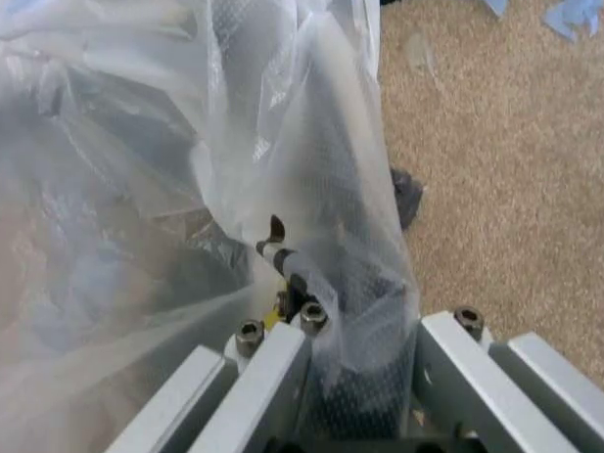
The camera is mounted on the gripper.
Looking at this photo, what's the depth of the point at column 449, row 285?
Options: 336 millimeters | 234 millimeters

336 millimeters

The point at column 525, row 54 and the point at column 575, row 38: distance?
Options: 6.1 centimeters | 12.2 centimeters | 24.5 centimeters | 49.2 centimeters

6.1 centimeters

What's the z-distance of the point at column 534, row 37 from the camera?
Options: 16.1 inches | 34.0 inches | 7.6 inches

16.1 inches

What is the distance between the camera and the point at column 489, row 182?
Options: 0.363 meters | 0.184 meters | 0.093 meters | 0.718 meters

0.363 meters

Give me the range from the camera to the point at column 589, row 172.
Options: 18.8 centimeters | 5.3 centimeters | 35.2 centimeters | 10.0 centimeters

35.2 centimeters

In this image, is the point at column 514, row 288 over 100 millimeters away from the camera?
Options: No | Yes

Yes

